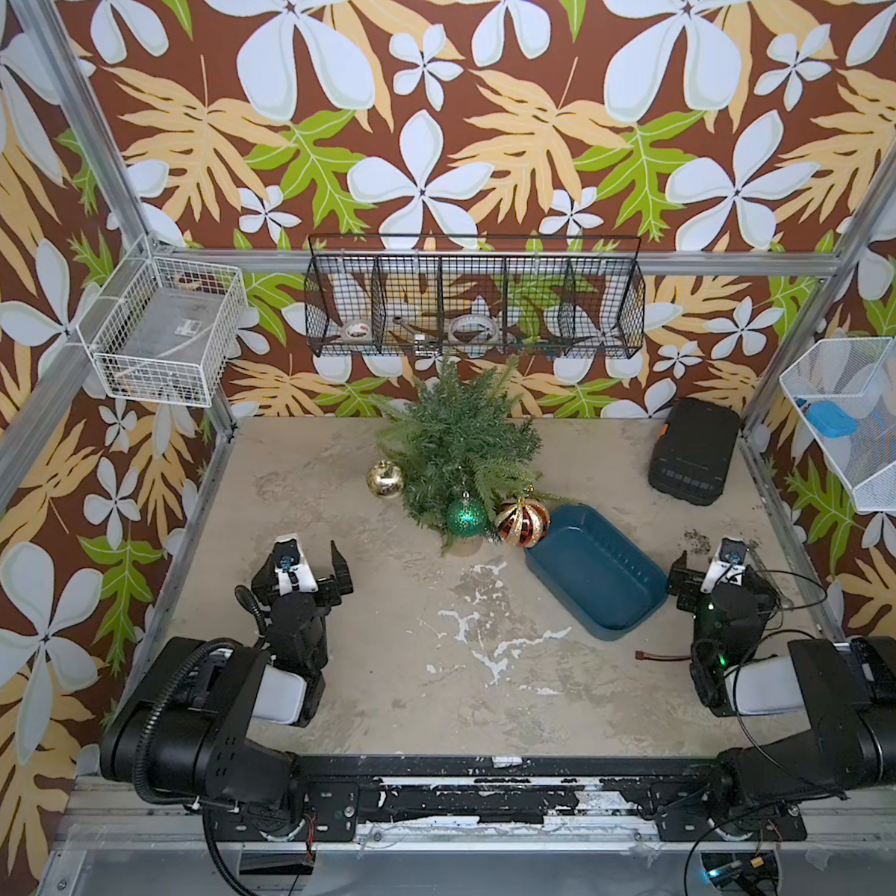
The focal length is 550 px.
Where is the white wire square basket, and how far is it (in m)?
(167, 329), 0.875 m
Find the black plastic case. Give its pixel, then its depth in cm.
(694, 446), 115.0 cm
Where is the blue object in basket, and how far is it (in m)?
(829, 418), 0.877 m
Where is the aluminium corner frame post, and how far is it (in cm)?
(50, 385), 70.7 cm
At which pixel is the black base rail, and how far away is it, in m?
(341, 799), 0.763 m
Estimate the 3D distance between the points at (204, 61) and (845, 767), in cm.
109.0
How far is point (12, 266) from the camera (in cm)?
67.1
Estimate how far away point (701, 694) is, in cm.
71.4
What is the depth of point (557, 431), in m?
1.238
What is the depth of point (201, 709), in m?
0.464
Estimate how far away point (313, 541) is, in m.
1.040
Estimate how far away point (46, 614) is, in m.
0.732
